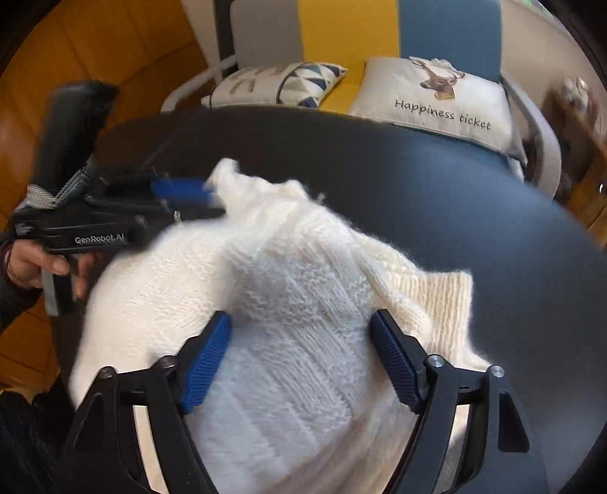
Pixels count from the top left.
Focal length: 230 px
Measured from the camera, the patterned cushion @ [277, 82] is 0.645 m away.
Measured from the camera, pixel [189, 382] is 0.065 m away.
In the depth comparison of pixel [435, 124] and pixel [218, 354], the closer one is pixel [218, 354].
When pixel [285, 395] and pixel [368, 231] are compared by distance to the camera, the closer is pixel [285, 395].
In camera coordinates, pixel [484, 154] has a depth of 0.198 m.
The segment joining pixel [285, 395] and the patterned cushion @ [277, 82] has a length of 0.863 m.
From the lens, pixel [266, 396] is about 0.102 m away.
